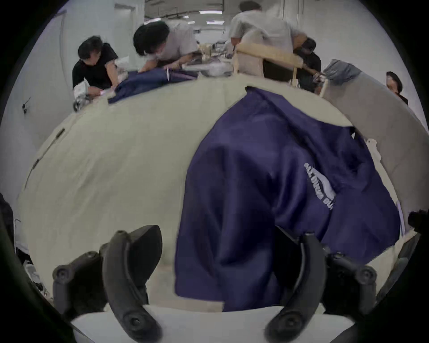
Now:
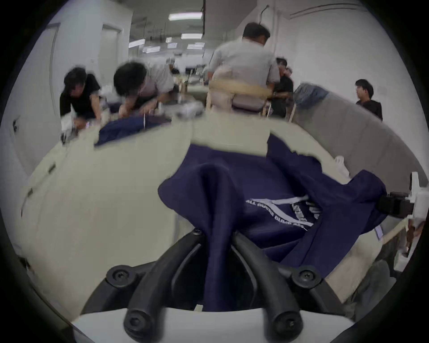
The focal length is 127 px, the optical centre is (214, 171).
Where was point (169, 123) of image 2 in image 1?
[195, 79]
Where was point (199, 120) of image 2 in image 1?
[229, 79]
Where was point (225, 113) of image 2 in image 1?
[255, 77]
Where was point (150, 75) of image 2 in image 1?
[171, 37]
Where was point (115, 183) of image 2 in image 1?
[127, 131]
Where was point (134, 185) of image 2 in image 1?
[153, 129]
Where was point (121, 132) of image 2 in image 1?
[139, 87]
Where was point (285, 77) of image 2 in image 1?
[314, 55]
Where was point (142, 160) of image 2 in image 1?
[165, 106]
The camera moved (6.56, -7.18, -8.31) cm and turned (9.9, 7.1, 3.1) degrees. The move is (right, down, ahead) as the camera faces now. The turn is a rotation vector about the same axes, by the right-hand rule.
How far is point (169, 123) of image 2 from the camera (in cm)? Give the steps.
Match in image 1: (195, 79)
Lens distortion: too large to triangulate
Estimated depth ≈ 60.5 cm
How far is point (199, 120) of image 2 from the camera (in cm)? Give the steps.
Match in image 1: (229, 79)
Lens distortion: too large to triangulate
Estimated depth ≈ 66.7 cm
